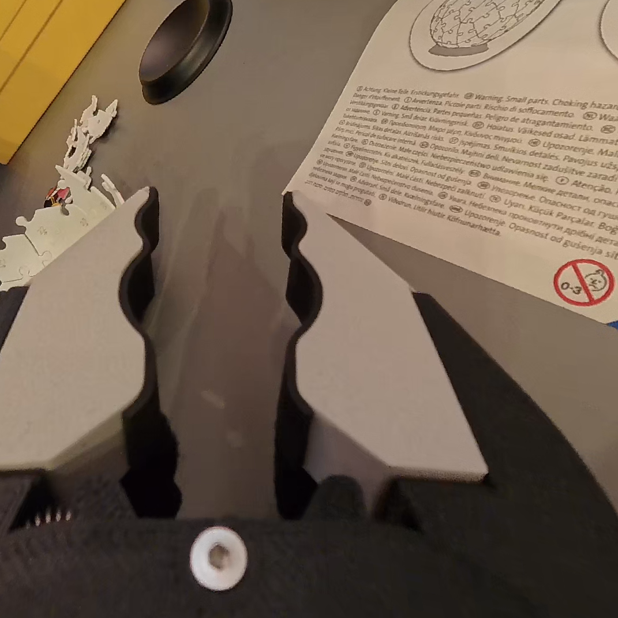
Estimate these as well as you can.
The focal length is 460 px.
**Measure how much further back the grey table located at [263, 57] is relative to the spot at pixel [422, 261]. Use cm. No need to be exact. Answer in JSON.**
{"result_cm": 9}

**Give me the range from the camera to the round black stand located at [186, 45]. Use cm. No need to be exact. Answer in JSON.**
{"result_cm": 27}

**The spot at pixel [240, 305] — depth in cm? No need to be exact. Answer in JSON.**
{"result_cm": 19}

**camera to the spot at pixel [51, 332] distance pls
Use cm. No need to be exact. Answer in JSON.**
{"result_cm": 8}

**Estimate the camera's range to the spot at pixel [551, 594]. Use cm. No need to be exact. Answer in JSON.**
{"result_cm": 6}

**In this picture, how far from the camera is the spot at pixel [484, 247] in cm? No need to be exact. Answer in JSON.**
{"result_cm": 15}

**Between the spot at pixel [551, 482] and the spot at pixel [213, 184], which is nearer the lens? Answer in JSON.**
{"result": "spot at pixel [551, 482]"}

